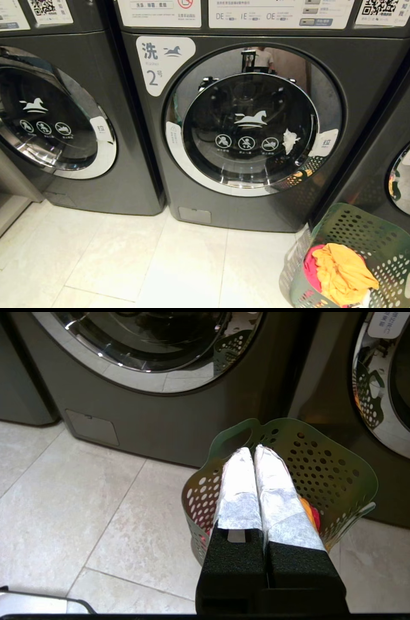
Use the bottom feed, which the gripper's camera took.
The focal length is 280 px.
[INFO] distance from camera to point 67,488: 90.4 centimeters
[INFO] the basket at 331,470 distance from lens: 67.2 centimeters
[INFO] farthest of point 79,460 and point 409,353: point 79,460
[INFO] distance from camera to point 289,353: 59.9 centimeters
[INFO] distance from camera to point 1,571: 75.2 centimeters
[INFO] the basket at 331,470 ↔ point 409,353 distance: 30.0 centimeters
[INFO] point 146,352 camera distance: 67.9 centimeters
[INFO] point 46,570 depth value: 75.2 centimeters
